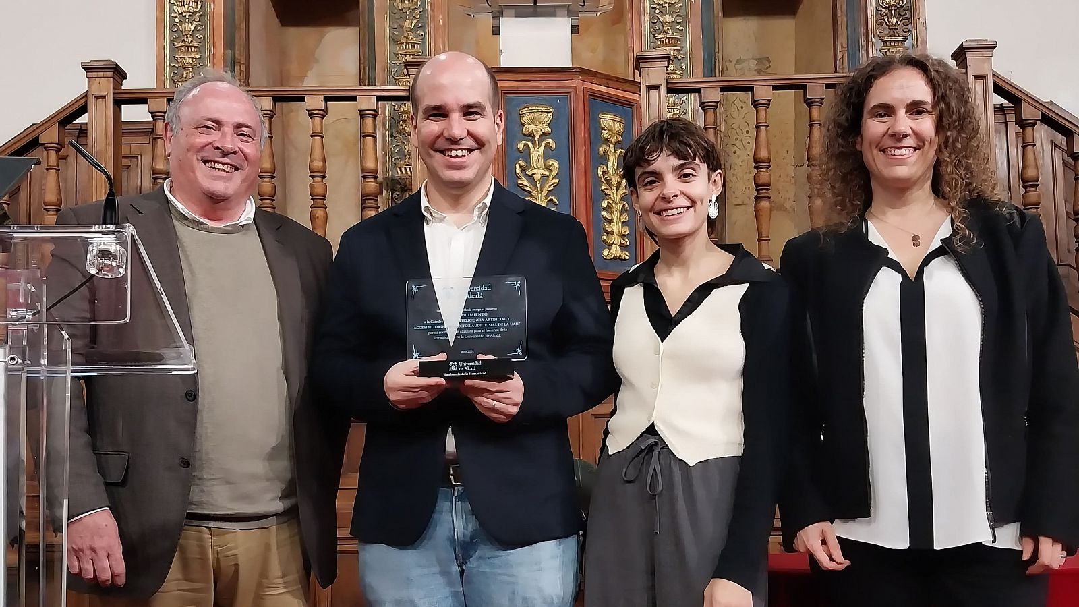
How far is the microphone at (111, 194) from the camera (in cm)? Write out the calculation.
Edge pixels: (75, 140), (111, 224)
Real size across the line of sight ~ 16.6 cm
Size in the image = sqrt((111 - 75)**2 + (224 - 140)**2) = 91 px
Focal length ~ 960 px
Depth = focal length * real size / size in the image = 960 * 16.6 / 91 = 175.1 cm
